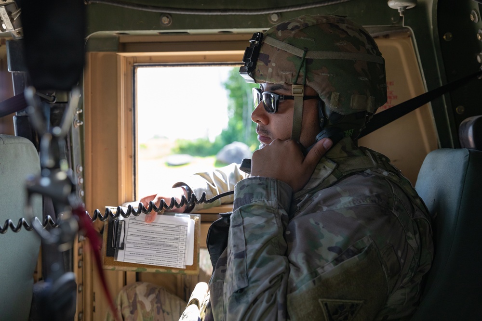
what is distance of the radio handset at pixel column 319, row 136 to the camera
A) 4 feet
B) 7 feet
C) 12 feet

A)

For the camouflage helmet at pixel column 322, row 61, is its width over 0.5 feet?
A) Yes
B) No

A)

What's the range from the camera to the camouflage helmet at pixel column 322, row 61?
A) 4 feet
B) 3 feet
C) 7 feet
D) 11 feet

A)

